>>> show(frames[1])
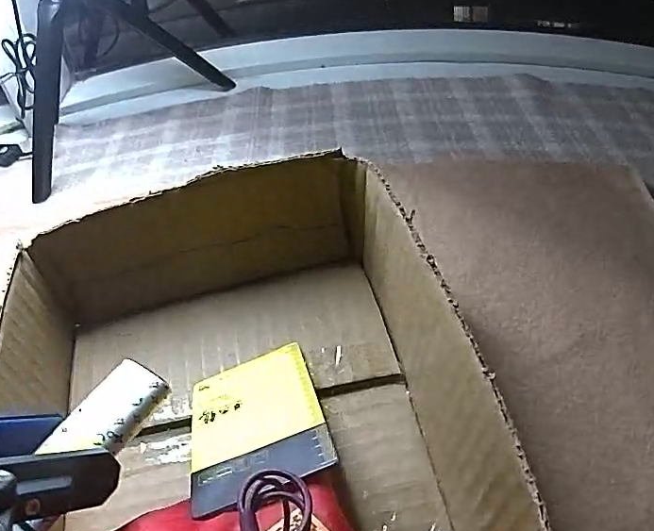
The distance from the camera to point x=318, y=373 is 25.0cm.
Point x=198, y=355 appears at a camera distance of 26.7cm.
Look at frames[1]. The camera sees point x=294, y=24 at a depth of 51.8cm.
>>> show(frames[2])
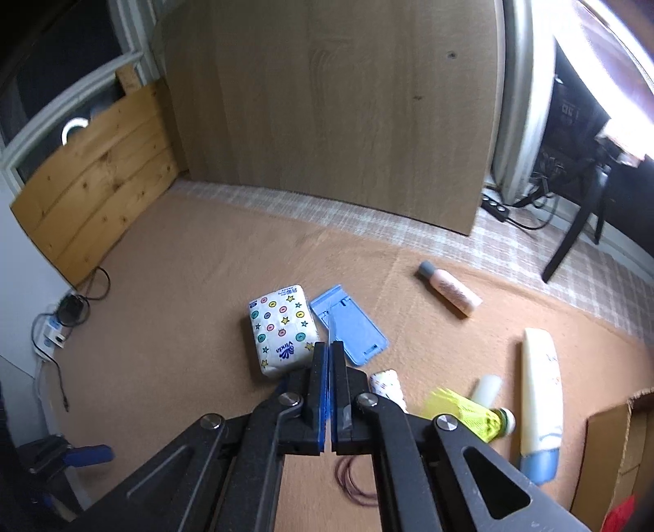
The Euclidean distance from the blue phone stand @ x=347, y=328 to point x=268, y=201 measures 24.7cm.
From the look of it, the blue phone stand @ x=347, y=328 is 22.6cm from the camera.
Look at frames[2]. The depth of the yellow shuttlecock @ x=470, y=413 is 13.8cm.
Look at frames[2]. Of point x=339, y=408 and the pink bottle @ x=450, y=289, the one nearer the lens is point x=339, y=408.
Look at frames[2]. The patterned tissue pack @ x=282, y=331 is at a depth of 20.7cm.
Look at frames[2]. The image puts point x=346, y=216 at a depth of 32.2cm.
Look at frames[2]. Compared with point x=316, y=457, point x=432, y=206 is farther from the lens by 10.6cm.
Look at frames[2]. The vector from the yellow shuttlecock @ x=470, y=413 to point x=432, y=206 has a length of 23.0cm.
